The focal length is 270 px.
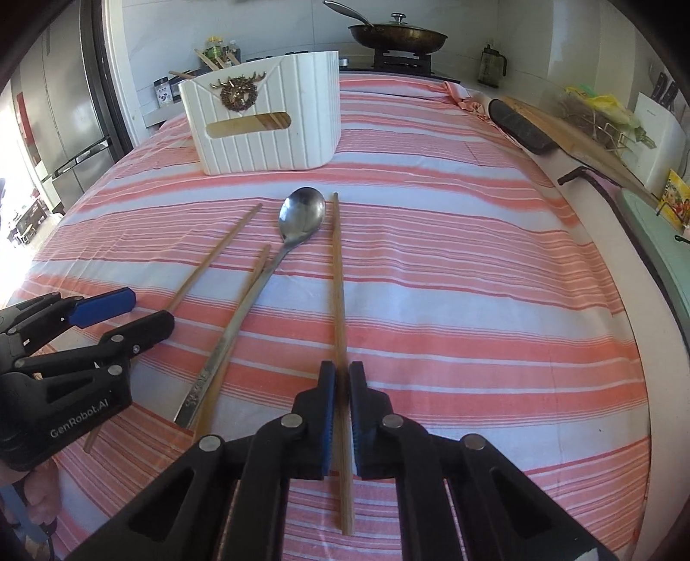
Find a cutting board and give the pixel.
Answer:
[573, 138]

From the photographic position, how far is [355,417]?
0.264 feet

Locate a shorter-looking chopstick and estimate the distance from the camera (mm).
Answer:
(258,268), 167 mm

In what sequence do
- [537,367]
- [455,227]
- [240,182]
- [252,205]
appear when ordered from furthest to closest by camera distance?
[240,182], [252,205], [455,227], [537,367]

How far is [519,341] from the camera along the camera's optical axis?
0.424 ft

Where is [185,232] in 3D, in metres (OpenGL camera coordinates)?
(-0.135, 0.058, -0.199)

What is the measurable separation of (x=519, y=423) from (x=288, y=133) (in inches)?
11.27

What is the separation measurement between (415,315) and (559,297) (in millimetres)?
118

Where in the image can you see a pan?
(397,36)

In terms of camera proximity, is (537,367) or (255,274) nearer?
(537,367)

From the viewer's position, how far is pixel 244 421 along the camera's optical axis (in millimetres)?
112

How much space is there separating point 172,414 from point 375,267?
0.487 ft

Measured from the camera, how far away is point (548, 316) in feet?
0.449

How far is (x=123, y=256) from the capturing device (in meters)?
0.188

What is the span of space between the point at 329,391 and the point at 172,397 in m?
0.093

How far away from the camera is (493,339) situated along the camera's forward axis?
13.2cm

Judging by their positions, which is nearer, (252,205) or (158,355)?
(158,355)

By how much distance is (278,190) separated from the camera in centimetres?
22.3

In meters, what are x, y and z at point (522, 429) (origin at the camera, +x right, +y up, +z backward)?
(0.094, -0.067, -0.100)

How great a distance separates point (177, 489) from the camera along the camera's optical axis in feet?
0.147

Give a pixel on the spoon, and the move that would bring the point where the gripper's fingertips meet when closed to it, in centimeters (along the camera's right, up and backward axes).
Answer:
(301,215), offset (-2.8, 9.4, -4.9)
